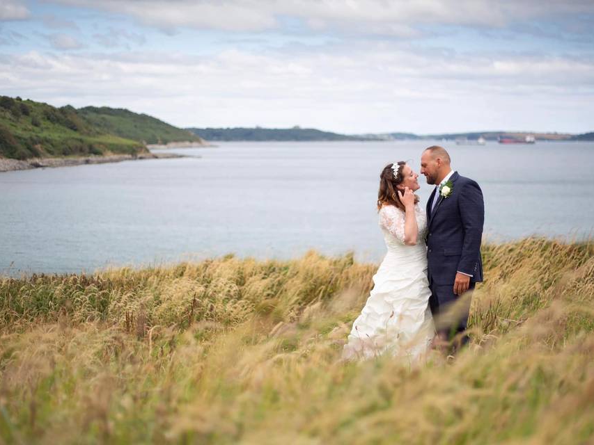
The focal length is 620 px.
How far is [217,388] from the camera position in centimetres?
366

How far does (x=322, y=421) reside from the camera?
97.9 inches

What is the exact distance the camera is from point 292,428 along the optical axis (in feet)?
8.38

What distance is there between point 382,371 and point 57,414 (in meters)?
1.66

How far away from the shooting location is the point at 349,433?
8.00 ft

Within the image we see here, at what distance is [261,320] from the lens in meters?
10.5

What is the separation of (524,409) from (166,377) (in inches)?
94.6

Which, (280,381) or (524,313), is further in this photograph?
(524,313)

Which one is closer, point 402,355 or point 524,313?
point 402,355

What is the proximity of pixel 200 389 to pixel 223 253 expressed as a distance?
87.3ft

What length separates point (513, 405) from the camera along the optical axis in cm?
300

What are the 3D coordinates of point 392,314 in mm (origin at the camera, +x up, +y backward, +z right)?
(-921, -6152, 952)

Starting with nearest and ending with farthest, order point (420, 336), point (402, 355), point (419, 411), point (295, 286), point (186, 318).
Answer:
point (419, 411)
point (420, 336)
point (402, 355)
point (186, 318)
point (295, 286)

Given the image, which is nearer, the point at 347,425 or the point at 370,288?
the point at 347,425

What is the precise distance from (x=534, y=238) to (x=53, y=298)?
10.1 meters

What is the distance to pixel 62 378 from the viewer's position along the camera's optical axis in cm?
417

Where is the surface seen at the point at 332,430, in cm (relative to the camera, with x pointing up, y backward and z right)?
(-87, -258, 15)

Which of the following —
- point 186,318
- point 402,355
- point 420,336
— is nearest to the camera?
point 420,336

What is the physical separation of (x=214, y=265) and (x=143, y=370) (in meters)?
9.05

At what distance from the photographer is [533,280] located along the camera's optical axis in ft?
33.9

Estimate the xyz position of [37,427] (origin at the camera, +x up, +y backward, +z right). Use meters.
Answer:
(-1.01, -3.07, -1.28)

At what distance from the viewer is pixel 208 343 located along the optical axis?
657cm

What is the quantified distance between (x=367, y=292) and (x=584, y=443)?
9.41 meters
